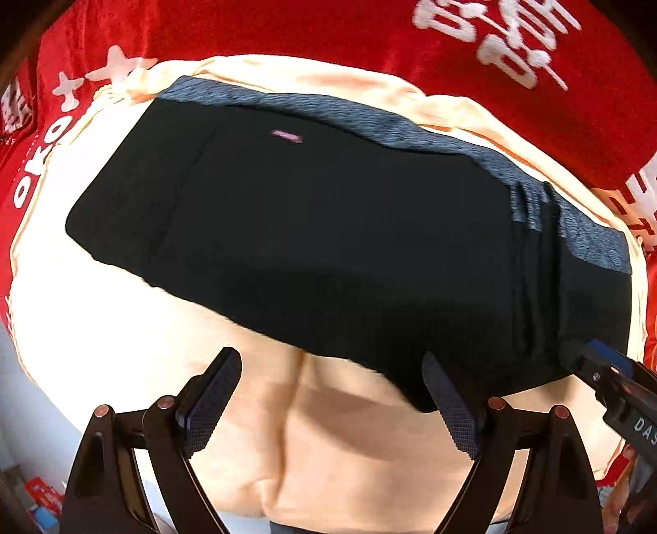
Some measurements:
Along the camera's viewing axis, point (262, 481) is 13.5 centimeters out.
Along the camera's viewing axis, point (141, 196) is 16.2 centimeters out.
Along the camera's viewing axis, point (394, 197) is 15.9 centimeters out.
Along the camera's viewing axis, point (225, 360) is 9.2 centimeters out.
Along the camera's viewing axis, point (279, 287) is 15.5 centimeters out.
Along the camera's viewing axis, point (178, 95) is 17.6 centimeters out.
